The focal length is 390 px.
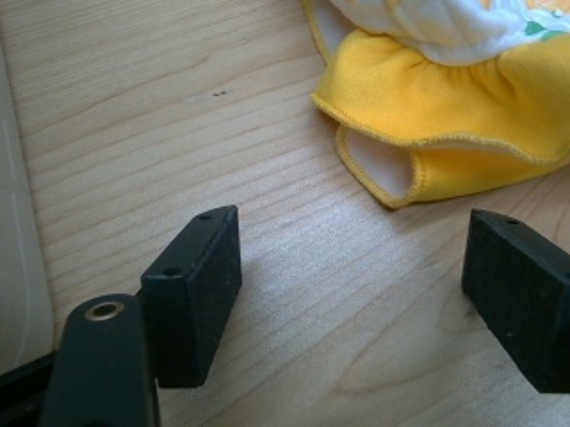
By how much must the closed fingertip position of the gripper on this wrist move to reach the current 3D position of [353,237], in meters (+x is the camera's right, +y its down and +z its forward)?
(0.002, 0.000, 0.001)

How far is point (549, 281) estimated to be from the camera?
6.2cm

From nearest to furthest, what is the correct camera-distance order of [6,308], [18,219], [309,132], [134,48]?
[6,308]
[18,219]
[309,132]
[134,48]

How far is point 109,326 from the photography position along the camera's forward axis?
6.1 cm

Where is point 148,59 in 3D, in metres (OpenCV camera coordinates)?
(-0.053, -0.060, 0.156)

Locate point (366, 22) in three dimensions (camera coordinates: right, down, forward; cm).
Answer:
(2.6, -6.1, 12.2)

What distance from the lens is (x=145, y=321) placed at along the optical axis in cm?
6.5

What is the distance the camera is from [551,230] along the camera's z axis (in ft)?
0.362

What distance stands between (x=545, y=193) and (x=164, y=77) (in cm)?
14.1

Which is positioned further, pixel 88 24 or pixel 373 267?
pixel 88 24

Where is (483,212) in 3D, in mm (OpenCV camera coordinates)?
(47, 0, 87)

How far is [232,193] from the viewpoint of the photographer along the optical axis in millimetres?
123

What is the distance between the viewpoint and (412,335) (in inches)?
3.90

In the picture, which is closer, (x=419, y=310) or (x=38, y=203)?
(x=419, y=310)

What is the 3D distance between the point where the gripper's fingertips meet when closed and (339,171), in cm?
2.5

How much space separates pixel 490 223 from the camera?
0.081 m

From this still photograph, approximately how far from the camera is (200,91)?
0.478ft

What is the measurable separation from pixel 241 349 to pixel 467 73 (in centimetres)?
9.9

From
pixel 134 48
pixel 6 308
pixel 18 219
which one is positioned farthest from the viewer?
pixel 134 48

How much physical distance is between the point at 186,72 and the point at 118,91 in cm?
2.6

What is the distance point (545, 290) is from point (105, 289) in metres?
0.105

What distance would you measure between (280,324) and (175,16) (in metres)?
0.140

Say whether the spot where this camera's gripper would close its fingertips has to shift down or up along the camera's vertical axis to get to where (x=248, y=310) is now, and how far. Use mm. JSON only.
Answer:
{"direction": "down", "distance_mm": 18}

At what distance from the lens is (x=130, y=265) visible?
113mm

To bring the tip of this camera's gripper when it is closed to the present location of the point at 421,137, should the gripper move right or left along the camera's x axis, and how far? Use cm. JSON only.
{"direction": "right", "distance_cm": 1.9}

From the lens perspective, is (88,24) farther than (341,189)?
Yes
